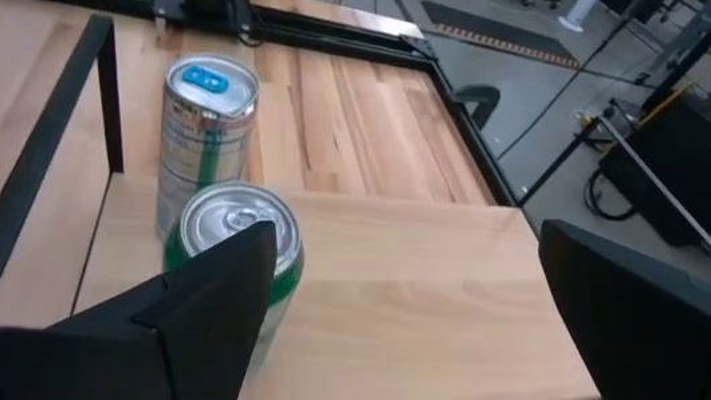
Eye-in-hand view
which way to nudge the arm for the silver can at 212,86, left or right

left

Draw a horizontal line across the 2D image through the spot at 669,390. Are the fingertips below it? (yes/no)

no

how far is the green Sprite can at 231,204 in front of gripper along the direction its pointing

around 0.088 metres

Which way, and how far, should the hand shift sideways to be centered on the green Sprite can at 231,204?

0.077 metres to the left

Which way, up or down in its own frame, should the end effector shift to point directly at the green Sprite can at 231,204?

down

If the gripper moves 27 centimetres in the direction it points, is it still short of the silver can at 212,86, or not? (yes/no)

no

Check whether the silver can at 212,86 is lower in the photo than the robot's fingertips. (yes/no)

no

